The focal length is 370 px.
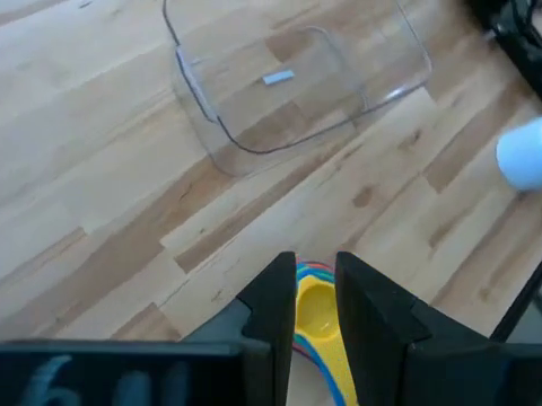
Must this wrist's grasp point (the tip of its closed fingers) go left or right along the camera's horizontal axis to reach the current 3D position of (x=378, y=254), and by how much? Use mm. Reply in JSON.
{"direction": "right", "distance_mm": 119}

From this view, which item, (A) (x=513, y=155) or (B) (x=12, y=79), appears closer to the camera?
(B) (x=12, y=79)

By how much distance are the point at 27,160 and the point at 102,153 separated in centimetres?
6.5

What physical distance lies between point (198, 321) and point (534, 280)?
481 millimetres

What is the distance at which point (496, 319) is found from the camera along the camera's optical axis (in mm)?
477

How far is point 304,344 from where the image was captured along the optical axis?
0.33 meters

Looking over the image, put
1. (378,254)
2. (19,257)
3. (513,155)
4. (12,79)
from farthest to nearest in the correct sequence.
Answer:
(513,155)
(378,254)
(12,79)
(19,257)

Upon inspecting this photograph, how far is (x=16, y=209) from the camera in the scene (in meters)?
0.34

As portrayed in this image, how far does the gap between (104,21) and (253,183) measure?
0.793ft

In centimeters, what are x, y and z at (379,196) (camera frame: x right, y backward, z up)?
(14.1, -46.6, 0.8)

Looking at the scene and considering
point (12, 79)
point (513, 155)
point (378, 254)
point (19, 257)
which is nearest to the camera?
point (19, 257)

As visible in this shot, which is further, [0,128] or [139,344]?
[0,128]

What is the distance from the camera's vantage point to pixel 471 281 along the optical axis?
479mm

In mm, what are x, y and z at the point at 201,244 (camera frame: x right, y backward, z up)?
(-72, -387, -43)

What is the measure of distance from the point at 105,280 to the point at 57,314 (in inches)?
1.90

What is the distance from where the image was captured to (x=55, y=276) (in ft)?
1.12

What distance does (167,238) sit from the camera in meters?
0.38

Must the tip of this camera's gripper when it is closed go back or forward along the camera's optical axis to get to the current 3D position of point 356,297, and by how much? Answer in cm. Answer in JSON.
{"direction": "back", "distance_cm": 2.7}

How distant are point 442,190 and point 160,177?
1.215ft

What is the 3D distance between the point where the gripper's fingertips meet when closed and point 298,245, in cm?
31.1

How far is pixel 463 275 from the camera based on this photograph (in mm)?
477

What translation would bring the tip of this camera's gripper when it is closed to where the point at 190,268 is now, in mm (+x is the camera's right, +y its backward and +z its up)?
(-97, -270, -48)

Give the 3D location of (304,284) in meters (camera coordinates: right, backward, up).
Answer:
(0.031, -0.333, -0.075)

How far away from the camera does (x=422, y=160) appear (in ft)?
1.64

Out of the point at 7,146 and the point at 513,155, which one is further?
the point at 513,155

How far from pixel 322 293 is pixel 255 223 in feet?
0.37

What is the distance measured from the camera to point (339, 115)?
47.5 centimetres
